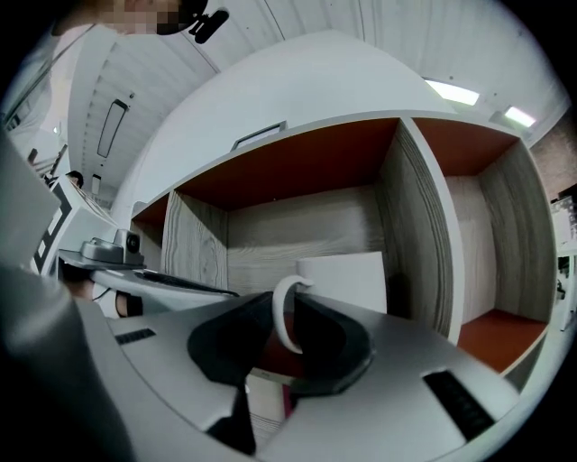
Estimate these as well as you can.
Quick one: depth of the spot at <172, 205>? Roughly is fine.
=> approx. 17 cm
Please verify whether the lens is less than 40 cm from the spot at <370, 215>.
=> yes
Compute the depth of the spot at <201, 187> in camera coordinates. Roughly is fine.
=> approx. 18 cm
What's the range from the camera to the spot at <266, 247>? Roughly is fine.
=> approx. 25 cm
